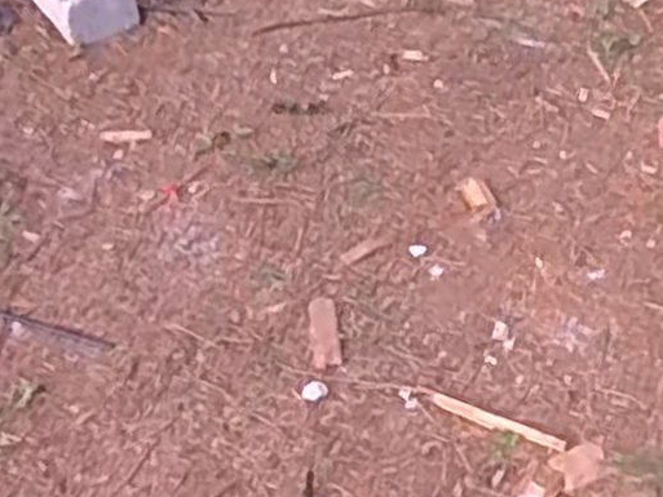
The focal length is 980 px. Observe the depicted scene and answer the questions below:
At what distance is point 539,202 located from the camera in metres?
1.02

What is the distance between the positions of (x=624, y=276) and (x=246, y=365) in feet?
1.22

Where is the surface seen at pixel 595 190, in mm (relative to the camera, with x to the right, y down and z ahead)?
(283, -62, 1031)

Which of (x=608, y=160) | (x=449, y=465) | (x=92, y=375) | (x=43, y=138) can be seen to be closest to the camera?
(x=449, y=465)

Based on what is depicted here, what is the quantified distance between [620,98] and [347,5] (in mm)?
411

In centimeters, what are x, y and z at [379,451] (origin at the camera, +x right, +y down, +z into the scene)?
(4.1, 17.3, 84.4)

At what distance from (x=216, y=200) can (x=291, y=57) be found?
26.6cm

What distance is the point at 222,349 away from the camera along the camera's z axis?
93.6cm

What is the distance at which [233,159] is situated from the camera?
113.5 cm

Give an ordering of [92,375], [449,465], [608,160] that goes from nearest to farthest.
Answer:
[449,465] → [92,375] → [608,160]

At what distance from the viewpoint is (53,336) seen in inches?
38.79

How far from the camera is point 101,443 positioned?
35.15 inches

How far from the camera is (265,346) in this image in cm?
93.2

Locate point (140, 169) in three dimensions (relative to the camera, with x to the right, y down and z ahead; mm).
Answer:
(-218, -91, 1148)

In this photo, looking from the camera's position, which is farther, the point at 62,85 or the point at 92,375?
the point at 62,85

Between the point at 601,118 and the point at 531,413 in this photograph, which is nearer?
the point at 531,413

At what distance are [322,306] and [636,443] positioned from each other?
322 mm

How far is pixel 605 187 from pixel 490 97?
0.669 feet

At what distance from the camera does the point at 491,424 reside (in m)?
0.85

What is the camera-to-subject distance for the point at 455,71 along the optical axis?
3.959ft

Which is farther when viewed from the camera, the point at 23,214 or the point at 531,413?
the point at 23,214

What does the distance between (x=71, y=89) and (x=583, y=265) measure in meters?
0.69

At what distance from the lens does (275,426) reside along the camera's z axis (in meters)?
0.87
